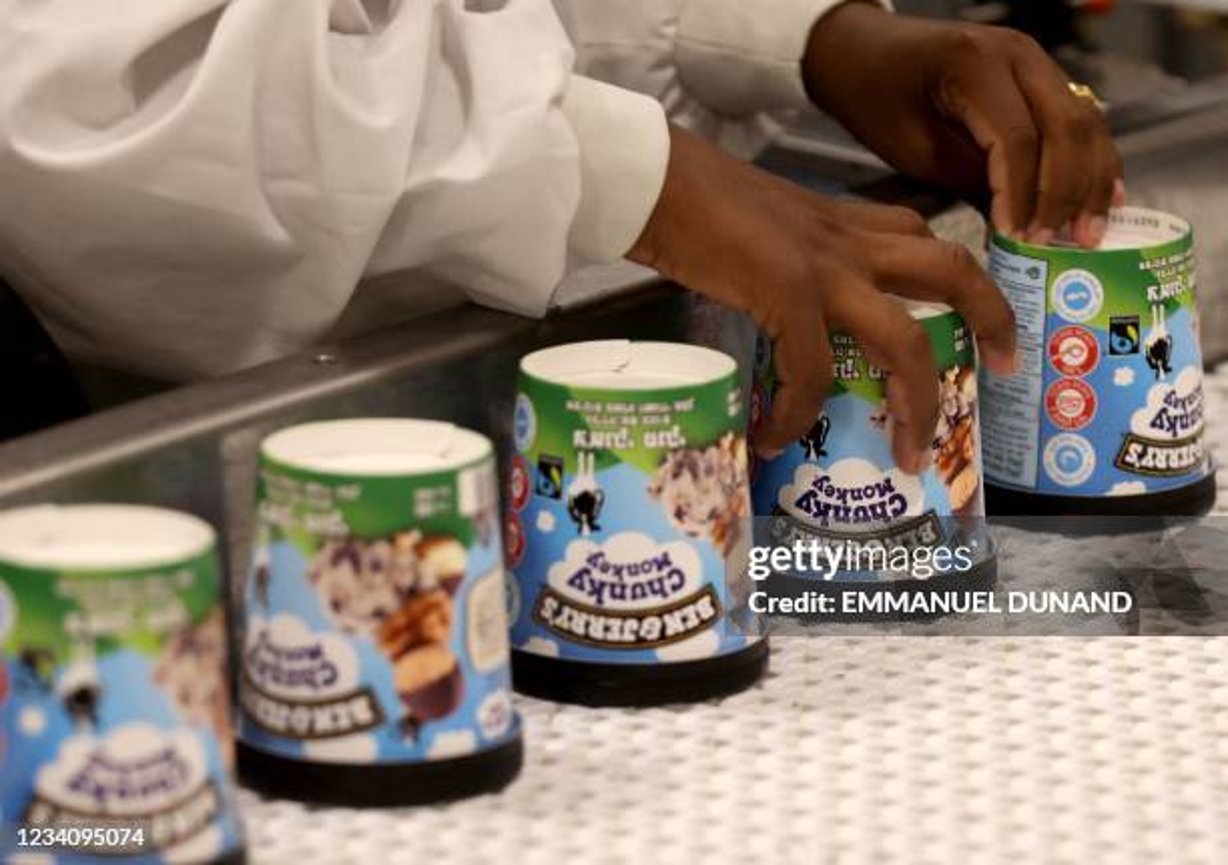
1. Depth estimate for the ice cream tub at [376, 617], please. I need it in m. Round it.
1.14 m from the camera.
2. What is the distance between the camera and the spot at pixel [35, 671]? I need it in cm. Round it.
It's about 107 cm away.
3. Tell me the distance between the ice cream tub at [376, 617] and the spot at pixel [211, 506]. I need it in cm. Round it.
They're about 11 cm apart.
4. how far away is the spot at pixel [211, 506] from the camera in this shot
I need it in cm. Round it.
Estimated at 123 cm.
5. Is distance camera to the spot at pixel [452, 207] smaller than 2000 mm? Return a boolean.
true
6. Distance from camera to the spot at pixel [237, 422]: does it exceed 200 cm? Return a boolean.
false
